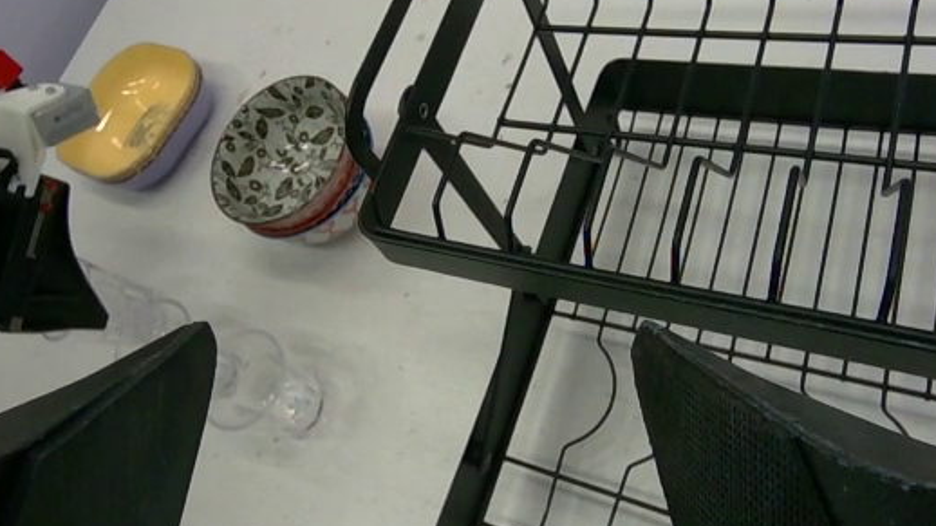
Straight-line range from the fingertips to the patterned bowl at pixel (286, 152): 16.4 in.
